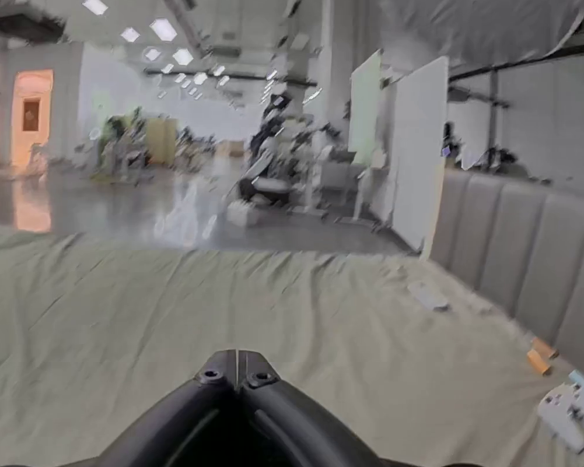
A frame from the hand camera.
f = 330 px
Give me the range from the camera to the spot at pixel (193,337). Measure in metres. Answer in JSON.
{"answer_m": 0.565}

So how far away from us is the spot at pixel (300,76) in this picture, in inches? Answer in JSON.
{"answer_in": 277.9}

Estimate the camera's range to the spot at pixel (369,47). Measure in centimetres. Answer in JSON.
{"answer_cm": 563.3}

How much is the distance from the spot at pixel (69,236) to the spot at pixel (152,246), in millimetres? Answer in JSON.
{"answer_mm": 306}

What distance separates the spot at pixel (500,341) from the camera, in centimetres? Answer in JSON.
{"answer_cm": 65.0}

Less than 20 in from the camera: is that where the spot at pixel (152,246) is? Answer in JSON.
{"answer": false}

